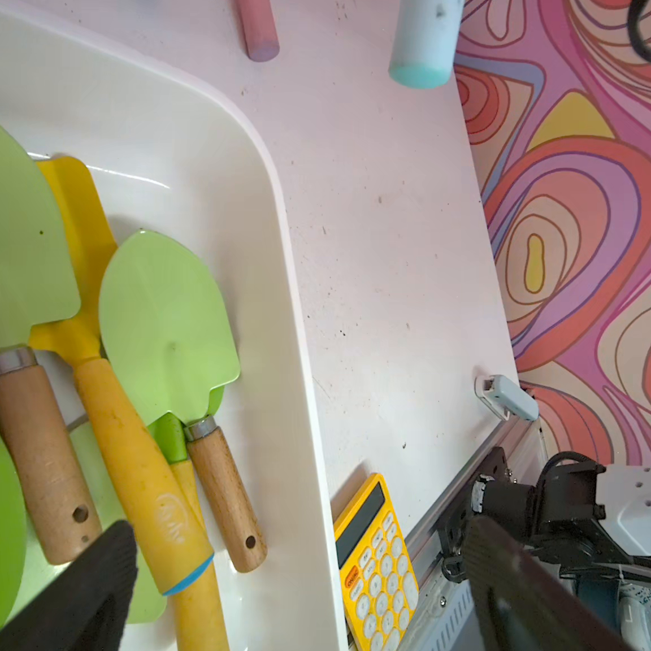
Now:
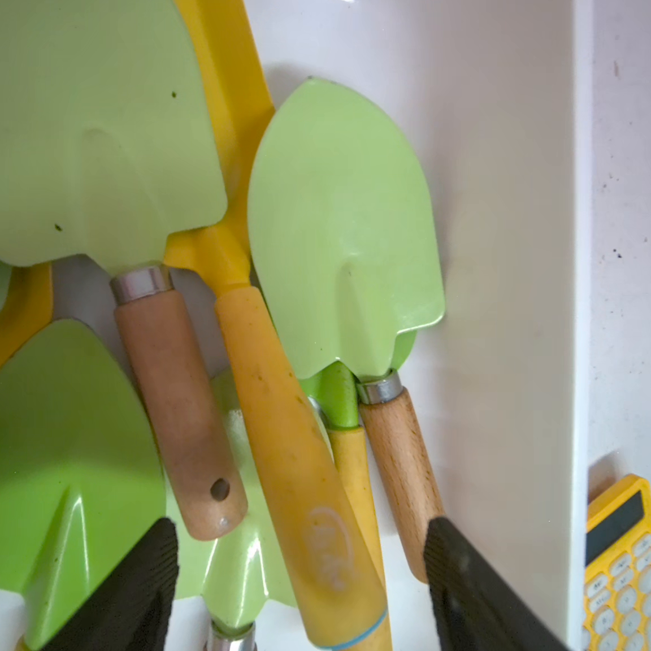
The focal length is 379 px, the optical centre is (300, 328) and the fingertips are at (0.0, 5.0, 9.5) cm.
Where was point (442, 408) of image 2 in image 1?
[245, 438]
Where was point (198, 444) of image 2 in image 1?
[62, 479]
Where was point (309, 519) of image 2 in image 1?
[157, 503]
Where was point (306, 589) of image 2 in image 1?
[157, 551]
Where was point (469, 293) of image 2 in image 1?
[253, 358]
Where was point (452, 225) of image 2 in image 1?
[238, 316]
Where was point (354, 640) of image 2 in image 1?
[189, 578]
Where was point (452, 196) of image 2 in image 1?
[236, 299]
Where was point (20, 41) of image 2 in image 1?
out of view
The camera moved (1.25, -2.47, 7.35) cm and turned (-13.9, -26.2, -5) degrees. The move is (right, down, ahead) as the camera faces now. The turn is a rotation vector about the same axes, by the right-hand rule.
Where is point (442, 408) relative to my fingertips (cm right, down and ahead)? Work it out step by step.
In image 1: (245, 438)
Lens distortion: small, but non-square pixels can throw off triangulation
Estimated depth ≈ 16.6 cm
Right of the camera ≈ 6.3 cm
Down from the camera ≈ 3.3 cm
From the fingertips = (right, down, depth) - fingertips = (6.3, 3.3, 16.6) - (0.0, 5.0, 9.5) = (6.3, -1.7, 7.1) cm
Would the fingertips close on that exact spot? no
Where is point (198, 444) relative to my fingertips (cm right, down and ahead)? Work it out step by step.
In image 1: (62, 479)
Lens distortion: small
Corrected for the turn = (62, 479) rotated by (13.9, 26.2, 5) degrees = (261, 355)
Shift in y = 355 - 444 = -89 px
Pixels from centre = 355 - 328 = 27 px
Depth = (focal length * move down - pixels from centre * move ahead) / shift = (379 * (-2.47) - 27 * 7.35) / (-89) = (-936.13 - 198.45) / (-89) = -1134.58 / (-89) = 12.7 cm
Right of the camera ≈ -3.4 cm
Down from the camera ≈ 3.7 cm
From the fingertips = (right, down, depth) - fingertips = (-3.4, 3.7, 12.7) - (0.0, 5.0, 9.5) = (-3.4, -1.3, 3.2) cm
Would the fingertips close on that exact spot? no
